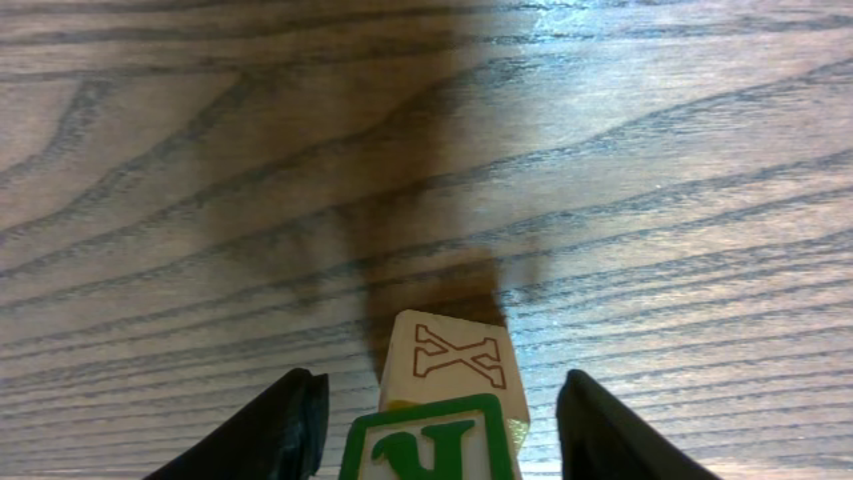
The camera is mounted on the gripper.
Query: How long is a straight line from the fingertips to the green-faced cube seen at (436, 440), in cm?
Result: Distance is 2.0 cm.
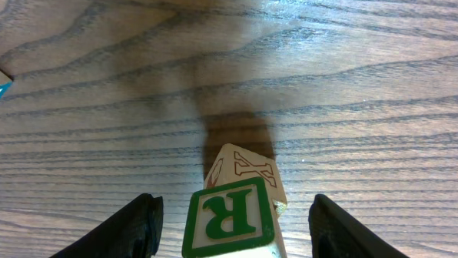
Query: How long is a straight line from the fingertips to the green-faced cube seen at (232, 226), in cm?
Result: Distance is 1.7 cm.
